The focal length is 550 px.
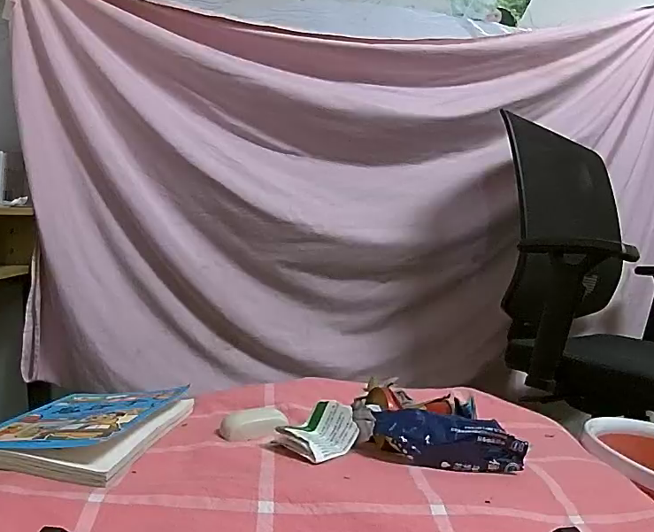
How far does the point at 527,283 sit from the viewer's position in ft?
3.31

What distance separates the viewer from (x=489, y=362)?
1.29 meters

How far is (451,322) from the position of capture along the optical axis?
1287mm

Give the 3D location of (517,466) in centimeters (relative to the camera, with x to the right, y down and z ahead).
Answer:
(14.4, 14.3, 36.7)

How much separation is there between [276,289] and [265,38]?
0.60 metres

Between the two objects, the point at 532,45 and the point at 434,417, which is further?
the point at 532,45

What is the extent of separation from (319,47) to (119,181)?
55.3 cm

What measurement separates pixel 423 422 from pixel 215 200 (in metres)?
0.91

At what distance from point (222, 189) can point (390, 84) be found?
0.48m

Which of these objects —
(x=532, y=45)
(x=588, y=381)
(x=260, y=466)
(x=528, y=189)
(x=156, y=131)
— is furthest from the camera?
(x=532, y=45)

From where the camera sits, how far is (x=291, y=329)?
122.7 centimetres

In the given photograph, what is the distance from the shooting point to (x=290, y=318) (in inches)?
48.47

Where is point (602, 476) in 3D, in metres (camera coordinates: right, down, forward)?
(0.230, 0.162, 0.381)

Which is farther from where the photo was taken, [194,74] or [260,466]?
[194,74]

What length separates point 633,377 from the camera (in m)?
0.79

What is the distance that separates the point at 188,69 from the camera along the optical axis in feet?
3.89

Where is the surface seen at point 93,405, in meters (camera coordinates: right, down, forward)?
(-0.214, 0.121, 0.452)

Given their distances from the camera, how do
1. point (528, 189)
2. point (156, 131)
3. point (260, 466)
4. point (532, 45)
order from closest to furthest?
point (260, 466)
point (528, 189)
point (156, 131)
point (532, 45)

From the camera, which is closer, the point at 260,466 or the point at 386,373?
the point at 260,466

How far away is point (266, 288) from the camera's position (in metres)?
1.23

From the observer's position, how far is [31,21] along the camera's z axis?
1088 millimetres

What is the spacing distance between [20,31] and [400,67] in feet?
3.00

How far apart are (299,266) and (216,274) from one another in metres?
0.19
